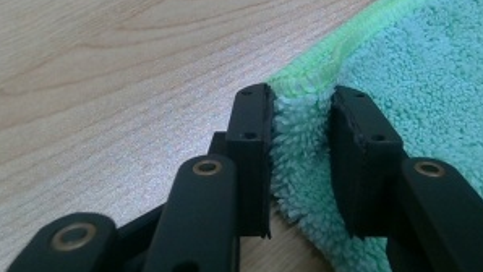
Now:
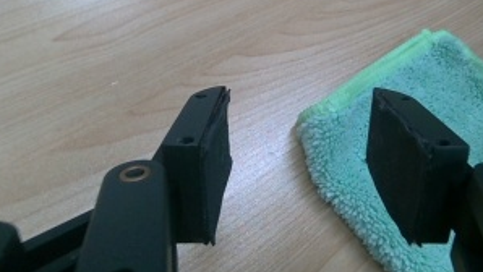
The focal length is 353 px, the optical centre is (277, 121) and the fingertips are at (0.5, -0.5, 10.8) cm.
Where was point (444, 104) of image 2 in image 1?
[479, 63]
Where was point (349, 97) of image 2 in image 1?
[337, 62]
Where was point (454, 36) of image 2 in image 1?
out of view
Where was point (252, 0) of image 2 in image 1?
out of view
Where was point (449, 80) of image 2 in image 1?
out of view
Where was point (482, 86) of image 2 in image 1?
out of view
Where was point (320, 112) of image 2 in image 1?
[290, 91]
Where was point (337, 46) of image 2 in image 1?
out of view
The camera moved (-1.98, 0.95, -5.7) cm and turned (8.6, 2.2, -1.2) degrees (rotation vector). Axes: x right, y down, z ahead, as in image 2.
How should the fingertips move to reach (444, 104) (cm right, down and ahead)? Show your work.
Same point in image 1: (479, 63)
Lens distortion: small
With the camera's turn undone = (479, 63) rotated by (-8.6, -2.2, 1.2) degrees = (460, 121)
Shift in y = 121 − 104 = 17 px
Pixels from centre = 121 − 121 = 0 px
Depth = (focal length × move down − pixels from centre × move ahead) / shift = (353 × 0.95 − 0 × (-5.7)) / 17 = (335.35 − 0) / 17 = 335.35 / 17 = 19.7 cm
Right of the camera = (x − centre x) × depth / focal length = (444 − 277) × 19.7 / 353 = 9.3 cm
Down from the camera = (y − centre y) × depth / focal length = (104 − 121) × 19.7 / 353 = -0.9 cm
Offset = (right, down, depth) − fingertips = (9.3, -0.9, 19.7) − (0.5, -0.5, 10.8) = (8.8, -0.4, 8.9) cm
Between the fingers? no
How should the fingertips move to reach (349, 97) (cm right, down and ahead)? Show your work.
Same point in image 1: (337, 62)
Lens distortion: small
With the camera's turn undone = (337, 62) rotated by (-8.6, -2.2, 1.2) degrees = (323, 117)
Shift in x = 323 − 349 = -26 px
Pixels from centre = 323 − 277 = 46 px
Depth = (focal length × move right − pixels from centre × move ahead) / shift = (353 × (-1.98) − 46 × (-5.7)) / (-26) = (-698.94 − (-262.2)) / (-26) = -436.74 / (-26) = 16.8 cm
Right of the camera = (x − centre x) × depth / focal length = (349 − 277) × 16.8 / 353 = 3.4 cm
Down from the camera = (y − centre y) × depth / focal length = (97 − 121) × 16.8 / 353 = -1.1 cm
Offset = (right, down, depth) − fingertips = (3.4, -1.1, 16.8) − (0.5, -0.5, 10.8) = (2.9, -0.6, 6.0) cm
Between the fingers? no
